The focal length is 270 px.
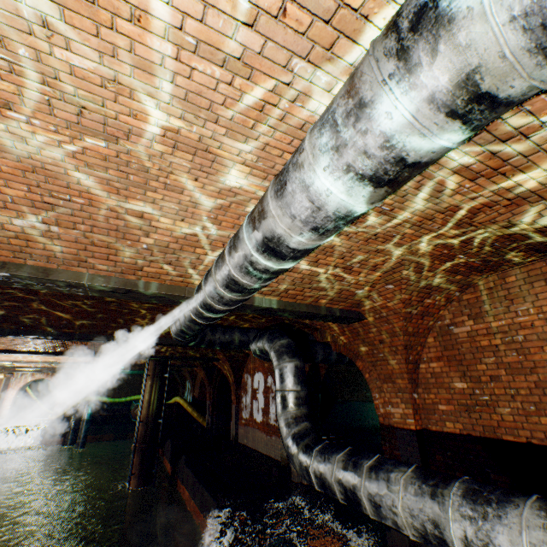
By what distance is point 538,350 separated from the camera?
393 cm

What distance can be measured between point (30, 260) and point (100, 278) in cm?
73

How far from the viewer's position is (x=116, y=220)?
9.44ft

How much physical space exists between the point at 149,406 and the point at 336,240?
47.4ft

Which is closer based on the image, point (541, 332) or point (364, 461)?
point (364, 461)

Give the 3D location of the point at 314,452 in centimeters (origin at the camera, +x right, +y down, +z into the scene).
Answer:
(59, 256, 391)

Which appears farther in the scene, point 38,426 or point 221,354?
point 38,426

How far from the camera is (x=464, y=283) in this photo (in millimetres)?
4738

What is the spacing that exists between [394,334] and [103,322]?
6.93 meters

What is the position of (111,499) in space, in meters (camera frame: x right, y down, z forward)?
(-12.78, 17.84, 21.58)

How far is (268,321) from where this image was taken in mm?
7824

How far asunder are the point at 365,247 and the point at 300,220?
2.10 m

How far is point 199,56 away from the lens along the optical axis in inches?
59.5

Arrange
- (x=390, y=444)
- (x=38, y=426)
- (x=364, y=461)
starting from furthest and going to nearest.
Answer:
(x=38, y=426)
(x=390, y=444)
(x=364, y=461)

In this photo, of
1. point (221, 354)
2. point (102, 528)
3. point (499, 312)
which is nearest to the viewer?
point (499, 312)

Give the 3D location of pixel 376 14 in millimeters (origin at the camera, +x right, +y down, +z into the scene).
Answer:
(474, -1195, 1260)

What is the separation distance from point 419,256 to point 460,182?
1.61m

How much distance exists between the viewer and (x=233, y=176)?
7.95 ft

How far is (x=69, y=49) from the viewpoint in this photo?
1.50 meters

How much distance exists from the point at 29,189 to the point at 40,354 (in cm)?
1145

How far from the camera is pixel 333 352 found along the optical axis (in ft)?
26.1

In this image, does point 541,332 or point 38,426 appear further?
point 38,426

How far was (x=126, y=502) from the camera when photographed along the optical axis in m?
12.1
